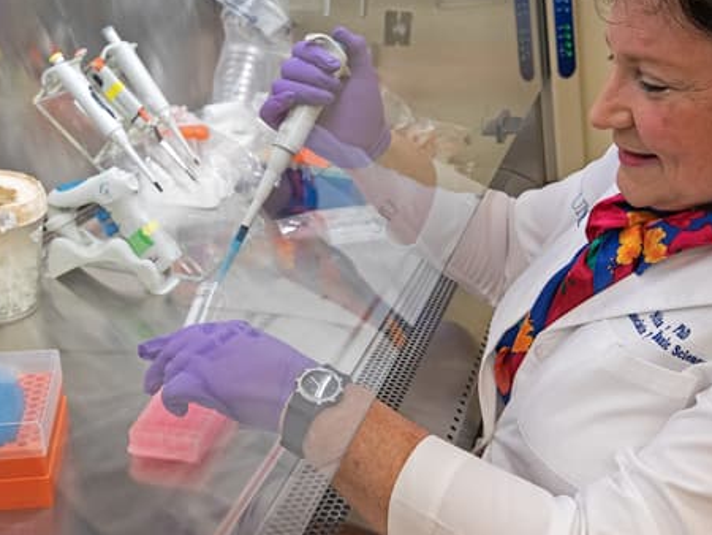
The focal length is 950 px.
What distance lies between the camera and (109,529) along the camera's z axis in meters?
0.84

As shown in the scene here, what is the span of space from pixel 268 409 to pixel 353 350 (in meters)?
0.22

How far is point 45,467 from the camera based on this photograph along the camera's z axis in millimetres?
869

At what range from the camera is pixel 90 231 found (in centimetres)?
135

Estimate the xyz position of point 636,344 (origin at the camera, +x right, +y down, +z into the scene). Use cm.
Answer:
(30, 8, 99)

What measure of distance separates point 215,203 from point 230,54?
568mm

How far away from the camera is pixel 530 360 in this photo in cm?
111

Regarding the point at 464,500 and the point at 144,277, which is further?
the point at 144,277

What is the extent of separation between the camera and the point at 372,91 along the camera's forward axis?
142cm

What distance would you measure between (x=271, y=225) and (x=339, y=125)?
0.19m

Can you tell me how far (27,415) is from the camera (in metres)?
0.89

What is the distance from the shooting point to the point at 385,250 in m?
1.38

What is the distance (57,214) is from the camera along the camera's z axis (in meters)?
1.35

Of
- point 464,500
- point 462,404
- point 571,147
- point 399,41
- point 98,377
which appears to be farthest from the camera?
point 571,147

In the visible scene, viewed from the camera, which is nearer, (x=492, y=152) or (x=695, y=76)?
(x=695, y=76)

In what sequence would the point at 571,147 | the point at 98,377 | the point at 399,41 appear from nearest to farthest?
the point at 98,377 → the point at 399,41 → the point at 571,147

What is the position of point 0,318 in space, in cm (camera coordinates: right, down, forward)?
(-44, 6, 121)

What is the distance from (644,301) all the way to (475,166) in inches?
28.0

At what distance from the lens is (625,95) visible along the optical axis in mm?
981

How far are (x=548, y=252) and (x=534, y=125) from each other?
52.2 inches

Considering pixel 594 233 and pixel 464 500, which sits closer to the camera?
pixel 464 500

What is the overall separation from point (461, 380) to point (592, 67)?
1.74m

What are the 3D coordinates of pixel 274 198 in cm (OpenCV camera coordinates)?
(-11, -9, 129)
